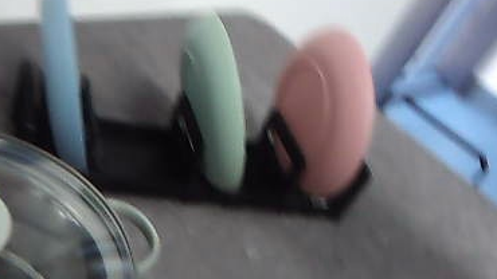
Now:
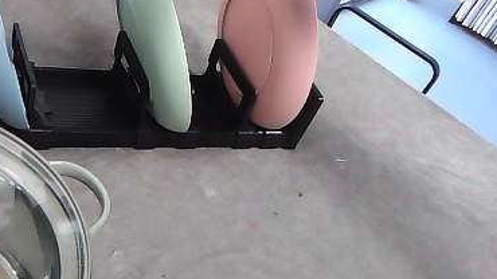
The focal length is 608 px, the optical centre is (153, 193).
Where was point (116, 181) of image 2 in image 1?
[161, 231]
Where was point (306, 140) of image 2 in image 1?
[351, 213]
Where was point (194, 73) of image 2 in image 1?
[247, 139]
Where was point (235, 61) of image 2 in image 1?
[288, 132]
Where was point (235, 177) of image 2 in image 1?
[278, 241]
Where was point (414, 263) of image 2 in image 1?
out of view
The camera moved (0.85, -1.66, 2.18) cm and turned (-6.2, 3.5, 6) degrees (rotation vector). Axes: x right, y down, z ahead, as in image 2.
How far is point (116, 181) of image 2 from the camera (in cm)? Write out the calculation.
Match in image 1: (161, 231)
Lens distortion: small
Corrected for the turn = (161, 231) rotated by (6.2, -3.5, -6) degrees = (124, 166)
Shift in y = 166 − 181 = -15 px
Pixels from centre = 166 − 193 = -27 px
Depth = (focal length × move down − pixels from centre × move ahead) / shift = (608 × (-1.66) − (-27) × 2.18) / (-15) = (-1009.28 − (-58.86)) / (-15) = -950.42 / (-15) = 63.4 cm
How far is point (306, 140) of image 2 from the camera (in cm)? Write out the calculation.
Match in image 1: (351, 213)
Lens distortion: small
Corrected for the turn = (351, 213) rotated by (6.2, -3.5, -6) degrees = (309, 129)
Shift in y = 129 − 140 = -11 px
Pixels from centre = 129 − 193 = -64 px
Depth = (focal length × move down − pixels from centre × move ahead) / shift = (608 × (-1.66) − (-64) × 2.18) / (-11) = (-1009.28 − (-139.52)) / (-11) = -869.76 / (-11) = 79.1 cm
